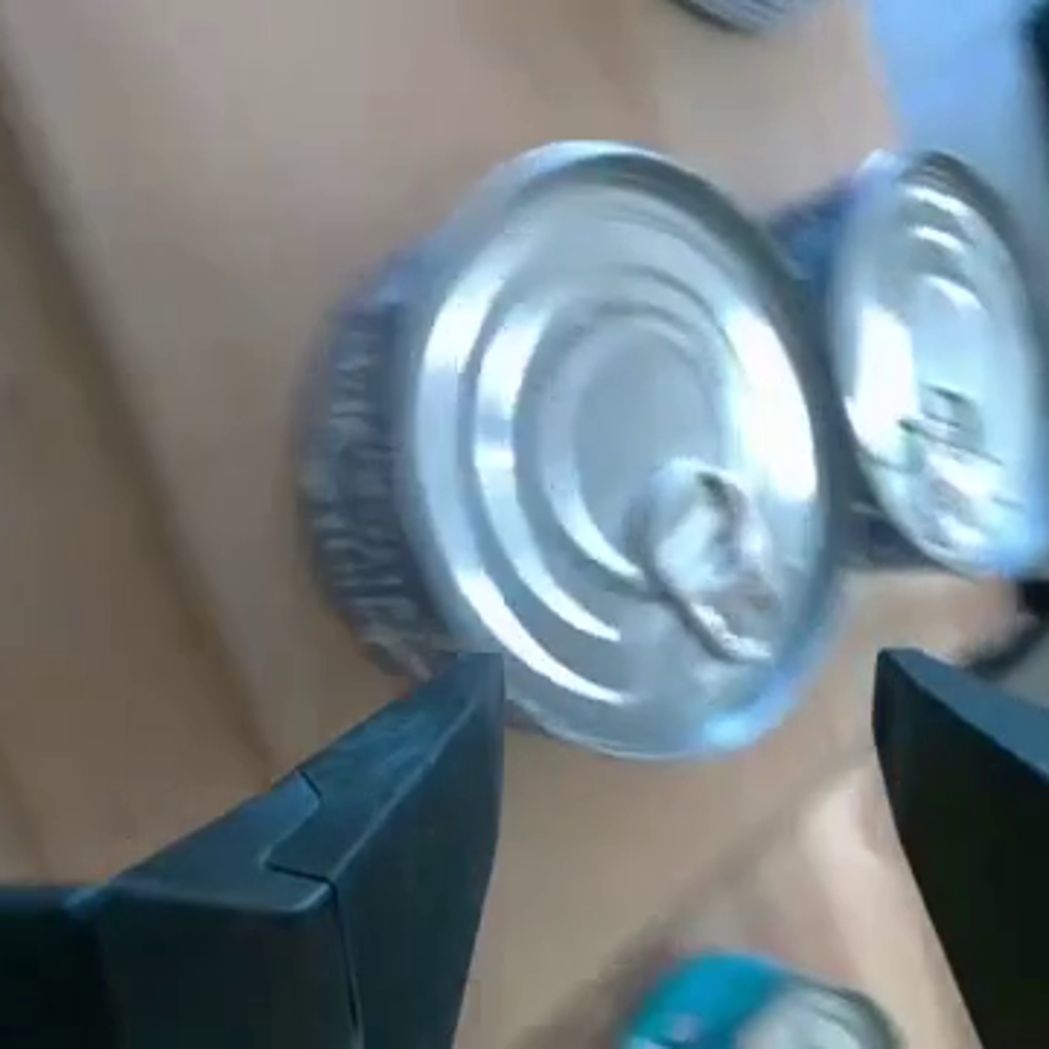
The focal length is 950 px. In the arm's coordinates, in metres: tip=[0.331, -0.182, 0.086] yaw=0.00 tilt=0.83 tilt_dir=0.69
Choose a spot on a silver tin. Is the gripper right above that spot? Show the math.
Silver tin: at (575, 485)
Going straight down, the gripper lands at: (593, 681)
Error right in the picture ≈ -0.003 m
Error up in the picture ≈ 0.025 m
Picture right, in the arm's axes = (cos(yaw), sin(yaw)) = (cos(0.00), sin(0.00)) = (1.000, 0.000)
Picture up, in the arm's axes = (-sin(yaw), cos(yaw)) = (0.000, 1.000)
Move = error right × picture right + error up × picture up = -0.003 × (1.000, 0.000) + 0.025 × (0.000, 1.000) = (-0.003, 0.025) m
New position = tip + move = (0.331, -0.182) + (-0.003, 0.025) = (0.328, -0.157) m
Length of the move = √((-0.003)² + 0.025²) = 0.025 m
Lined up (within 0.02 m)? 0.025 ≥ 0.02, so no
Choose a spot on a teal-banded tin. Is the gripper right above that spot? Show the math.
Teal-banded tin: at (729, 1003)
Going straight down, the gripper lands at: (593, 681)
Error right in the picture ≈ 0.079 m
Error up in the picture ≈ -0.073 m
Picture right, in the arm's axes = (cos(yaw), sin(yaw)) = (cos(0.00), sin(0.00)) = (1.000, 0.000)
Picture up, in the arm's axes = (-sin(yaw), cos(yaw)) = (0.000, 1.000)
Move = error right × picture right + error up × picture up = 0.079 × (1.000, 0.000) + (-0.073) × (0.000, 1.000) = (0.079, -0.073) m
New position = tip + move = (0.331, -0.182) + (0.079, -0.073) = (0.410, -0.255) m
Length of the move = √(0.079² + (-0.073)²) = 0.108 m
Lined up (within 0.02 m)? 0.108 ≥ 0.02, so no
